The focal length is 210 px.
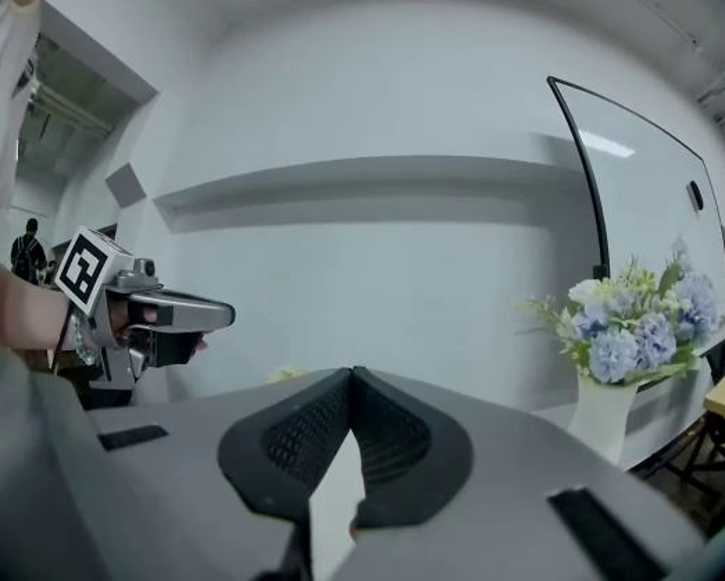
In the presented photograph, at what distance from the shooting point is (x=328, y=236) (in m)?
0.745

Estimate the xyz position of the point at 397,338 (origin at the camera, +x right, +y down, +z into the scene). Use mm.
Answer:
(120, 164, 709)

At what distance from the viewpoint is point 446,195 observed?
67.9 centimetres

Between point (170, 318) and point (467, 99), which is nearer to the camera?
point (170, 318)

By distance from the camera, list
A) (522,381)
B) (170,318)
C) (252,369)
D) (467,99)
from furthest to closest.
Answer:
(252,369), (522,381), (467,99), (170,318)

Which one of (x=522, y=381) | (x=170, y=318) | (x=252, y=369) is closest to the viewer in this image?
(x=170, y=318)

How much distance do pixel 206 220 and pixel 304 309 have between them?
68.5cm

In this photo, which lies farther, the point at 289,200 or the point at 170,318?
the point at 289,200

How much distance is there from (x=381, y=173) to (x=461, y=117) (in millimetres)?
338

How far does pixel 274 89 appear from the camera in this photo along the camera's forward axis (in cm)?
63.3

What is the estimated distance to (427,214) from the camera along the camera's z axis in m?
0.692

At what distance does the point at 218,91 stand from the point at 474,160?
1331 mm

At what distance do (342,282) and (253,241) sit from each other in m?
0.424

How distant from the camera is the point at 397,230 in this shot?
2.322 feet

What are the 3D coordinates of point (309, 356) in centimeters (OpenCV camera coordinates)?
(-19.6, 24.7, 75.6)

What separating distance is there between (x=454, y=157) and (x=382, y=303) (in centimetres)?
52.4

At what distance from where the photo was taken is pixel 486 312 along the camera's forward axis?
0.664 m

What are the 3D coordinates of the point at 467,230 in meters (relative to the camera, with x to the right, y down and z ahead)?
(0.369, -0.205, 0.670)

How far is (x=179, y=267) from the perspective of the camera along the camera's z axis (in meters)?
0.872

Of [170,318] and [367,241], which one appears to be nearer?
[170,318]

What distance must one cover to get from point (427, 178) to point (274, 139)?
1.906 ft

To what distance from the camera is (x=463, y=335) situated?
2.223 feet

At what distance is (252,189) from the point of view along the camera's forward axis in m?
0.762
